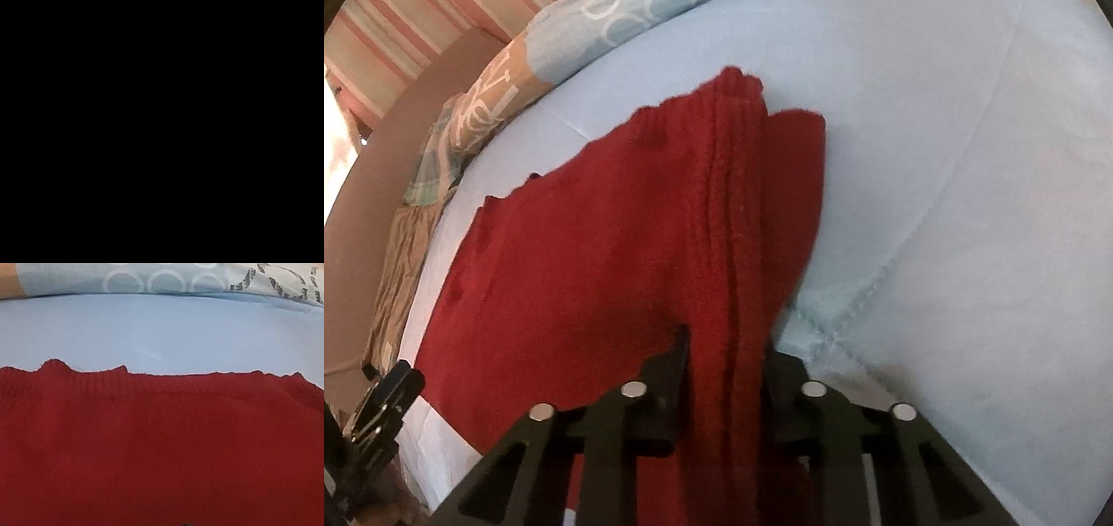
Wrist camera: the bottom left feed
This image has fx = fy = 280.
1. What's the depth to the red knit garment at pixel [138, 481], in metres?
0.202
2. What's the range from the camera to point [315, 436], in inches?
10.9
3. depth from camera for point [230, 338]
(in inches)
18.9
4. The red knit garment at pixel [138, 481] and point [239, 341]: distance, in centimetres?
35.2
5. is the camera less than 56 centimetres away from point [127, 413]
Yes
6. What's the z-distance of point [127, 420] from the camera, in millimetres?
257
